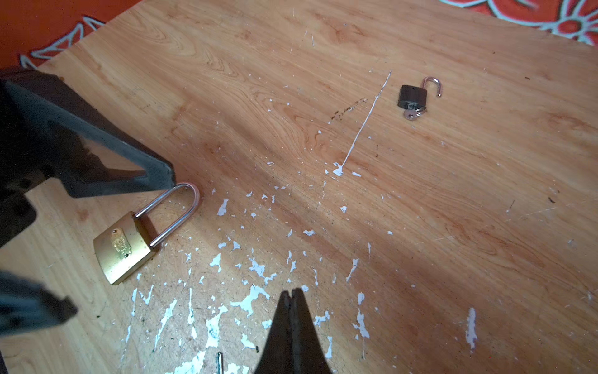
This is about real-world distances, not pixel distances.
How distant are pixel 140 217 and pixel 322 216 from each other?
0.696ft

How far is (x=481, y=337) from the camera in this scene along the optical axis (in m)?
0.17

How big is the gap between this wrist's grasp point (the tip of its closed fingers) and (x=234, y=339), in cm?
13.6

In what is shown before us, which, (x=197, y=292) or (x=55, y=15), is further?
(x=55, y=15)

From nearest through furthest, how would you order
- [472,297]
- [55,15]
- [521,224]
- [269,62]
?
1. [472,297]
2. [521,224]
3. [269,62]
4. [55,15]

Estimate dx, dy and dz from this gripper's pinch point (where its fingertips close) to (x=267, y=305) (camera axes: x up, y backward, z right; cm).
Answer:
(-5.9, -10.3, -2.2)

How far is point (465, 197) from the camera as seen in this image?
0.22m

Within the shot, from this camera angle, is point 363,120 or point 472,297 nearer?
point 472,297

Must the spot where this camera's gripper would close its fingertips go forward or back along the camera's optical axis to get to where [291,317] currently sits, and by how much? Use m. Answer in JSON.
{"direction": "back", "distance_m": 0.020}

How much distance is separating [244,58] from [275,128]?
0.15 metres

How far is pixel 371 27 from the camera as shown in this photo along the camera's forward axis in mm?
352

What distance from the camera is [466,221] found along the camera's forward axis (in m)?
0.21

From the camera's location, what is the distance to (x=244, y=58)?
1.143ft

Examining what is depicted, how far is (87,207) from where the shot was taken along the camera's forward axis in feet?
0.85

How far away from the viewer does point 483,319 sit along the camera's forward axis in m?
0.18

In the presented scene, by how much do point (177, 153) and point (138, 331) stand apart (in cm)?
18.7

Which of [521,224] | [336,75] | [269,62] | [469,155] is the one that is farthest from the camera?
[269,62]

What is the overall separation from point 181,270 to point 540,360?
31.8cm

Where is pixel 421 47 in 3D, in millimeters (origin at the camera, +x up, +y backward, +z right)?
(190, -321, 199)

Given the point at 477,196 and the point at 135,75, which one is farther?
the point at 135,75

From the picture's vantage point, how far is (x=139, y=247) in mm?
217

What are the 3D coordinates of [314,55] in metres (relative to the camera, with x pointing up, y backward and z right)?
(0.186, -0.335, 0.037)

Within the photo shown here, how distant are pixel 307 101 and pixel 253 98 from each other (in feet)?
0.26

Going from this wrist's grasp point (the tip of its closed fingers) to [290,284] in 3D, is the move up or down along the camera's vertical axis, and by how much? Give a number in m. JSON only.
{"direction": "down", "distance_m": 0.044}

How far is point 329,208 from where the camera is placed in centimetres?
23.0

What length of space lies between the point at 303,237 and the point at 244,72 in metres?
0.26

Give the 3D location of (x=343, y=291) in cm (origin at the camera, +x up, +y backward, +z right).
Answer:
(-9.8, -19.6, 4.8)
